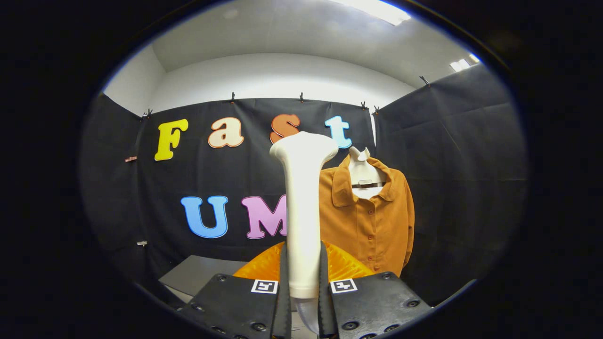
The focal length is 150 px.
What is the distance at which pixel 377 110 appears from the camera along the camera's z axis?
1.186 metres

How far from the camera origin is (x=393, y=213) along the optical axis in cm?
43.5

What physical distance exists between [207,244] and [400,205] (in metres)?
1.044

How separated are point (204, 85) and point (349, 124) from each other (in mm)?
1274

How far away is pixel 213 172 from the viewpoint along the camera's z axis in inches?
31.45

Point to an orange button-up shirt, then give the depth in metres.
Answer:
(370, 221), 0.415 metres

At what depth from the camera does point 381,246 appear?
407 mm

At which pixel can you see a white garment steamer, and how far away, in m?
(302, 207), 0.132 m

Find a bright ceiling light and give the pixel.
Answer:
(377, 9)

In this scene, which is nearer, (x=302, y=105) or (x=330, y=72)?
(x=302, y=105)

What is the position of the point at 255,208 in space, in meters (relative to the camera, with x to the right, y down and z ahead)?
(-0.287, 0.219, 0.858)

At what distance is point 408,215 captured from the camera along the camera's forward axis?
17.78 inches

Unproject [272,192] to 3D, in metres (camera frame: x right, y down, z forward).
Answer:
(-0.191, 0.112, 0.903)

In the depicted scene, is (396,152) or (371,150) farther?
(371,150)

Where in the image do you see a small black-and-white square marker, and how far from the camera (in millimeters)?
(264,286), 59 millimeters

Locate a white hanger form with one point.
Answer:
(362, 172)

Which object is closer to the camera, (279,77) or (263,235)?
(263,235)

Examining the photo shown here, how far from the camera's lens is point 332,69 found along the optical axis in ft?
4.003

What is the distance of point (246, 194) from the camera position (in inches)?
33.74

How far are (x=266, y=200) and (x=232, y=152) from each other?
0.387m

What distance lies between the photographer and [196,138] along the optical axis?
768mm

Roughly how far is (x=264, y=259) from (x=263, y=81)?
1339mm
